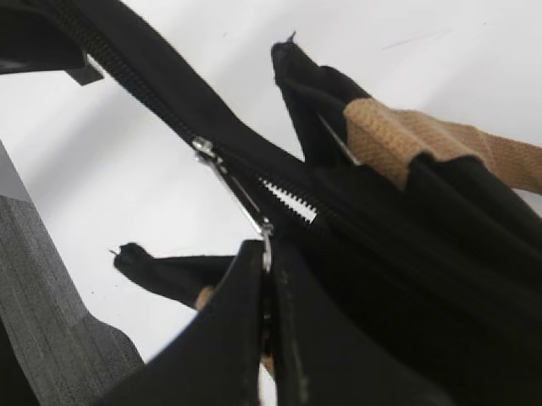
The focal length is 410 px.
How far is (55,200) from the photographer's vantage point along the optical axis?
16.79 inches

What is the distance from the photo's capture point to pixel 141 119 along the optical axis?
40.3cm

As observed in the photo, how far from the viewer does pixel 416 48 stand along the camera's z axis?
1.010 ft

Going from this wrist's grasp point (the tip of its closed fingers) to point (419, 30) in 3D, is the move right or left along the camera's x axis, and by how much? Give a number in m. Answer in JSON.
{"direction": "right", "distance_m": 0.110}

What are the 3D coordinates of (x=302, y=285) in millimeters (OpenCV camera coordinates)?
(7, 21, 91)

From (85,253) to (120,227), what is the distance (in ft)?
0.150

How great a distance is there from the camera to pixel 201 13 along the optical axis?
0.399 meters

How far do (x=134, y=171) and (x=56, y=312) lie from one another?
4.998 ft

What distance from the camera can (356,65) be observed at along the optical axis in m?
0.324

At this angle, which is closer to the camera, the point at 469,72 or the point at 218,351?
the point at 218,351

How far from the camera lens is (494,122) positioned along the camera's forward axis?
27.6 centimetres

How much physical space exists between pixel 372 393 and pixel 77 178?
16.65 inches

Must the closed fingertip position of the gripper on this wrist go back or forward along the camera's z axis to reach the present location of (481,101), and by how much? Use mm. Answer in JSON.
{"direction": "forward", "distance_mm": 161}

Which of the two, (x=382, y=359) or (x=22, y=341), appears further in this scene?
(x=22, y=341)

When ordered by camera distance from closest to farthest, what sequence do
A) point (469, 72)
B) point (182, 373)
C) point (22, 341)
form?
point (182, 373) → point (469, 72) → point (22, 341)

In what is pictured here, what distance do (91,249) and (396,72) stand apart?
0.311 m

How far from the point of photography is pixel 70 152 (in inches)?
17.05

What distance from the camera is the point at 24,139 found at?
0.466 meters

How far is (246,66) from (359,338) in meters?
0.324

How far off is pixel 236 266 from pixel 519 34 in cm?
27.9

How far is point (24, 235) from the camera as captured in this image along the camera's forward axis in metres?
1.800

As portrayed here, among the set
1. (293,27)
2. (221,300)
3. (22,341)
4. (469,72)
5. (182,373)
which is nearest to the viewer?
(182,373)

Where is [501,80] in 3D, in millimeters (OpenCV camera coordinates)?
(152, -71, 279)

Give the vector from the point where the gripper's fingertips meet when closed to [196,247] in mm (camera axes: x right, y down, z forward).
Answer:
(-63, 25, 228)

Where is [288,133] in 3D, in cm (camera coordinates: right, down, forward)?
(1.2, -4.4, 33.6)

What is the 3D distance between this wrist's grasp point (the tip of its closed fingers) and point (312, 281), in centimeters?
3.0

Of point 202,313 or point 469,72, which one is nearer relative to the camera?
point 202,313
